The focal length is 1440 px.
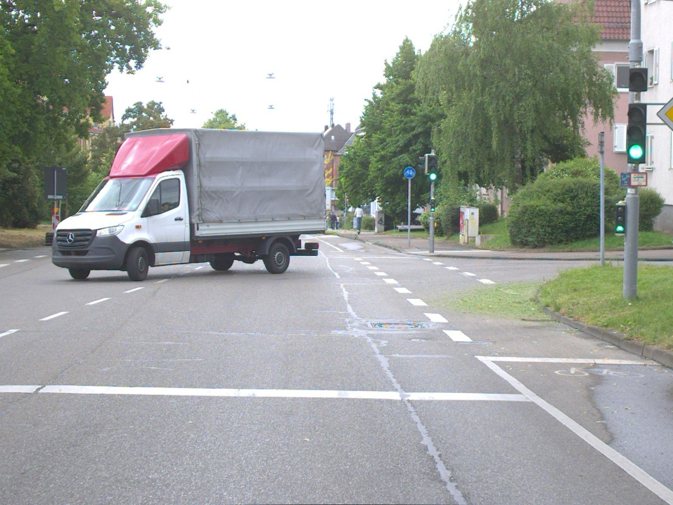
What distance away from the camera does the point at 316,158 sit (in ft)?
109

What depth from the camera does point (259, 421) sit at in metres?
10.9

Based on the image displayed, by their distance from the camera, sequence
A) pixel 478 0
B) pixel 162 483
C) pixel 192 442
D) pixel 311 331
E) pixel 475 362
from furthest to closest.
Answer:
pixel 478 0
pixel 311 331
pixel 475 362
pixel 192 442
pixel 162 483

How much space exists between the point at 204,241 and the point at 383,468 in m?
21.9

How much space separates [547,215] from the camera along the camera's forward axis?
146ft

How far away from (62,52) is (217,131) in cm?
1813

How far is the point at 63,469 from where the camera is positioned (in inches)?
343

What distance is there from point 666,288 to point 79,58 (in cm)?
2850

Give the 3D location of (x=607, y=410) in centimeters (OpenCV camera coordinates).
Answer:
(225, 130, 1196)

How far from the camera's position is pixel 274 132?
106 feet

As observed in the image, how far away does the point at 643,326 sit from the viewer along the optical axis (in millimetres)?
18657

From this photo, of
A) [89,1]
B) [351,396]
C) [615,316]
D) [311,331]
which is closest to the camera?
[351,396]

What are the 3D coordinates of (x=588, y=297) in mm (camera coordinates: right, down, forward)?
(4079, 719, 23360)

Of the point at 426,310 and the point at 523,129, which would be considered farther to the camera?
the point at 523,129

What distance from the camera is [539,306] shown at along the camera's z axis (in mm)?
24311

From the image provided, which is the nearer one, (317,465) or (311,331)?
(317,465)

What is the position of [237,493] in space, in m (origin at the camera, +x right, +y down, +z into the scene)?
(-0.55, 1.34, 8.05)

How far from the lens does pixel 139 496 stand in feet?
26.0

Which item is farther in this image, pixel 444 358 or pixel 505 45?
pixel 505 45

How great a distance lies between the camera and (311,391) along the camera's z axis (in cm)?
1271

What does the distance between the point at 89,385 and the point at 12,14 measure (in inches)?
1440

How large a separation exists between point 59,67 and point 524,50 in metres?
17.2

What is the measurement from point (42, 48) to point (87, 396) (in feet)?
130
